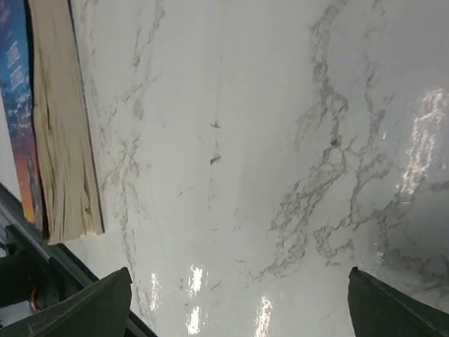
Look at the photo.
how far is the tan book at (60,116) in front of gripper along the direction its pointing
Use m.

About 0.182 metres.

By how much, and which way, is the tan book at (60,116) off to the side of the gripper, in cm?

That's 14.1 centimetres left.

